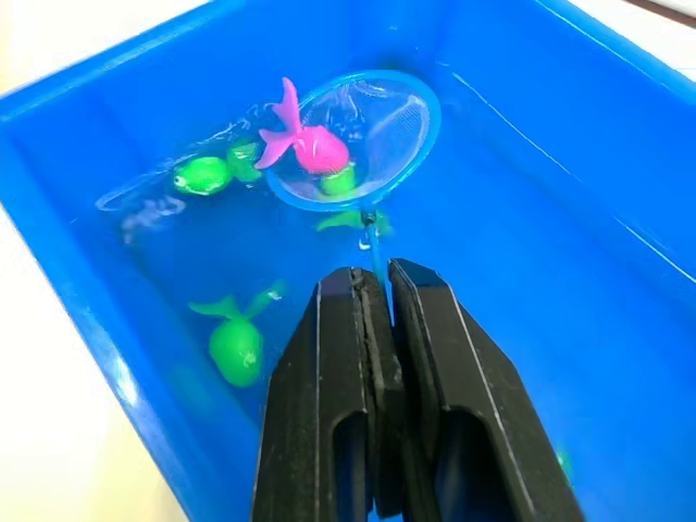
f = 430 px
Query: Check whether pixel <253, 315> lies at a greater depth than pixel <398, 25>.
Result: No.
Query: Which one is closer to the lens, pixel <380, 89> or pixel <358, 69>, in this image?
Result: Pixel <380, 89>.
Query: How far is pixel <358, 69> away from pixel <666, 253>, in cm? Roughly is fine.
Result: 16 centimetres.
